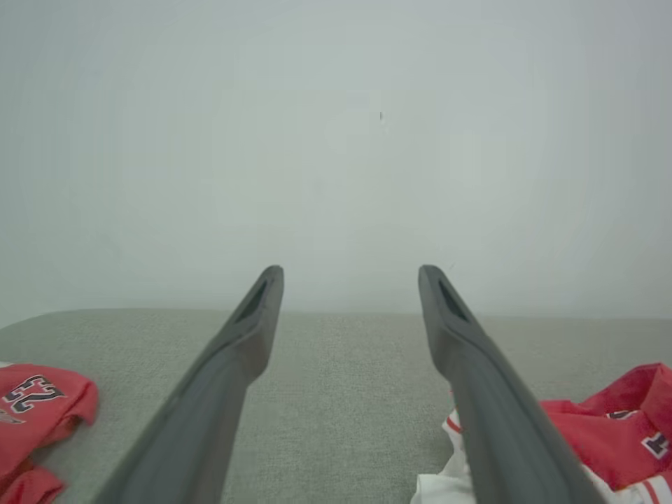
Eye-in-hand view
Operator: which one closer to camera, the spot at pixel <134, 46> or the spot at pixel <70, 298>?
(A) the spot at pixel <134, 46>
(B) the spot at pixel <70, 298>
Robot: (A)
Operator: What's the camera depth reading for the spot at pixel <353, 112>?
(A) 15.8 cm
(B) 26.9 cm
(C) 78.0 cm
(D) 45.8 cm
Robot: (D)
Operator: What is the true 3D distance from the spot at pixel <353, 112> to the spot at pixel <416, 43>?
(A) 22.4 cm
(B) 11.8 cm
(C) 6.2 cm
Robot: (B)
